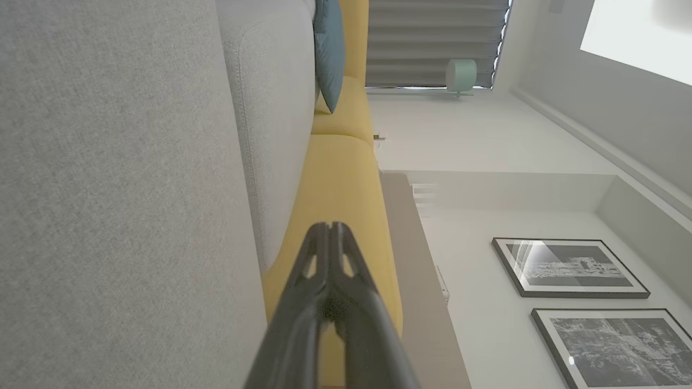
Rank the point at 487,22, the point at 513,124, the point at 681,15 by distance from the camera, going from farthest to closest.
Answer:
the point at 487,22 → the point at 513,124 → the point at 681,15

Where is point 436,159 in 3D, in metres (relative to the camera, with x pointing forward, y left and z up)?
(2.266, -0.580, 0.225)

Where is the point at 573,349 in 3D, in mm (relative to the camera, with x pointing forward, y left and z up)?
(1382, -909, -624)

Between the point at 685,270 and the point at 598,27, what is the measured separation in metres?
1.936

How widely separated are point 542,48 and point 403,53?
1318 millimetres

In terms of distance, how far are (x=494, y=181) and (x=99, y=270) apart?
2.258 meters

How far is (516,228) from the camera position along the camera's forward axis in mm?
2126

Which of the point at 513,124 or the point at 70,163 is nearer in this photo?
the point at 70,163

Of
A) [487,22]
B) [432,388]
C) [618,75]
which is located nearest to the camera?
[432,388]

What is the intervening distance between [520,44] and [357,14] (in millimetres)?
1953

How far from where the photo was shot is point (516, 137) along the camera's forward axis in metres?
2.660

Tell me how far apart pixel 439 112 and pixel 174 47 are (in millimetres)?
3100

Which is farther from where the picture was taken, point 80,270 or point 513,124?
point 513,124

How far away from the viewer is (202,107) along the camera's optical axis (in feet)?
0.980

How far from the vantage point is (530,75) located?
3.624 meters

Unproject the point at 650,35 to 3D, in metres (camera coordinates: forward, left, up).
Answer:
(2.234, -1.948, 1.019)

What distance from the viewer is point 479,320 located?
152.3cm

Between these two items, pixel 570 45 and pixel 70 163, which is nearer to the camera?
pixel 70 163

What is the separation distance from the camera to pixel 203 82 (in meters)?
0.305

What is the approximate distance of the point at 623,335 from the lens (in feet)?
4.765

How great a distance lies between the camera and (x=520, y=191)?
2212mm

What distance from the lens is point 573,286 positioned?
1.679 metres

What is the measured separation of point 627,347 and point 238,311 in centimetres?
169.5
